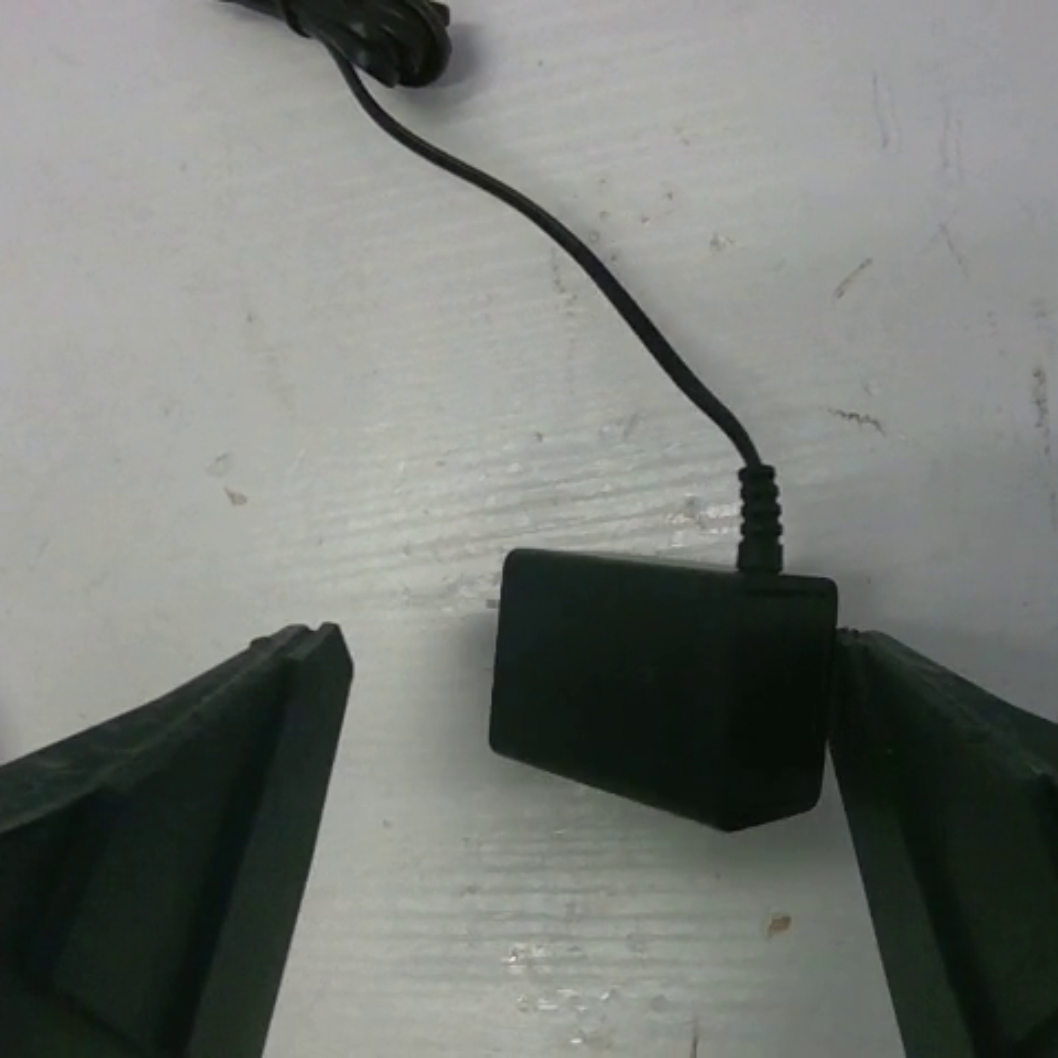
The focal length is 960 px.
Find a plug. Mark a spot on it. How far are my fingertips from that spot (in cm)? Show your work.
Where the fingertips would meet: at (579, 645), depth ≈ 14.9 cm
Plug: at (662, 655), depth ≈ 14.2 cm
Ahead = object depth - fingertip depth = 14.2 - 14.9 = -0.7 cm
Right of the fingertips ≈ 1.2 cm
Down from the fingertips ≈ 0.1 cm
Total distance = √(ahead² + right² + down²) = √((-0.7)² + 1.2² + 0.1²) = 1.4 cm
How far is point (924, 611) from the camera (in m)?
0.163
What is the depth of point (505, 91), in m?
0.182
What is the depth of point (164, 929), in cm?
9.1
